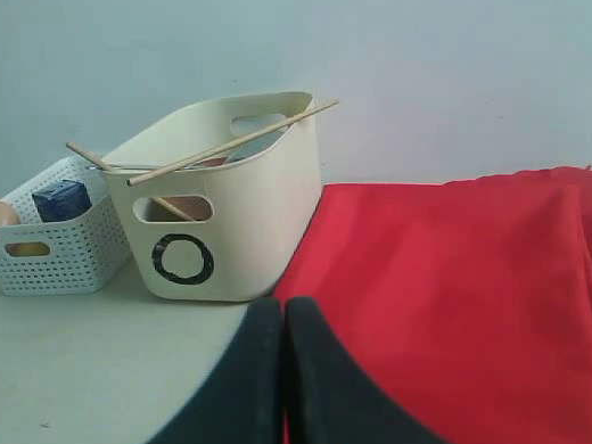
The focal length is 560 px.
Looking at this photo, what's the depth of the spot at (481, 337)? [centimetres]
43.6 centimeters.
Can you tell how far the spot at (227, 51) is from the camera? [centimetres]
64.9 centimeters.
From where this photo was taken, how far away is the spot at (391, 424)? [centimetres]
7.4 centimeters.
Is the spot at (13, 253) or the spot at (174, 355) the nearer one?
The spot at (174, 355).
